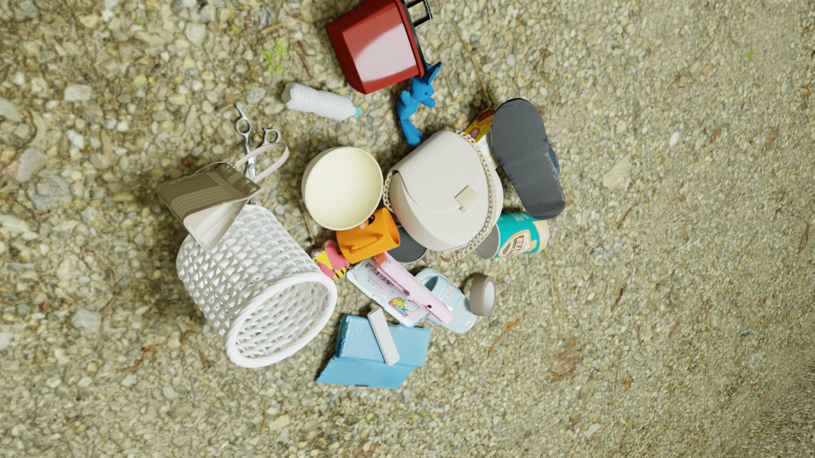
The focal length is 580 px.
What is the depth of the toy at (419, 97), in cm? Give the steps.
Endpoints: (440, 62), (408, 143)
Actual size ≈ 16.1 cm
Size in the image = √((440 − 408)² + (143 − 62)²) = 87 px
Depth = focal length × actual size ÷ size in the image = 580 × 16.1 ÷ 87 = 107.3 cm
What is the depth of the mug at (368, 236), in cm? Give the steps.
Endpoints: (338, 246), (396, 224)
Actual size ≈ 11.4 cm
Size in the image = √((396 − 338)² + (246 − 224)²) = 62 px
Depth = focal length × actual size ÷ size in the image = 580 × 11.4 ÷ 62 = 106.6 cm
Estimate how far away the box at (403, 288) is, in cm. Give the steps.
Endpoints: (368, 258), (445, 324)
Actual size ≈ 20.1 cm
Size in the image = √((445 − 368)² + (324 − 258)²) = 101 px
Depth = focal length × actual size ÷ size in the image = 580 × 20.1 ÷ 101 = 115.4 cm
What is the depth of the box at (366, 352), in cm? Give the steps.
Endpoints: (335, 347), (423, 364)
Actual size ≈ 19.2 cm
Size in the image = √((423 − 335)² + (364 − 347)²) = 90 px
Depth = focal length × actual size ÷ size in the image = 580 × 19.2 ÷ 90 = 123.7 cm
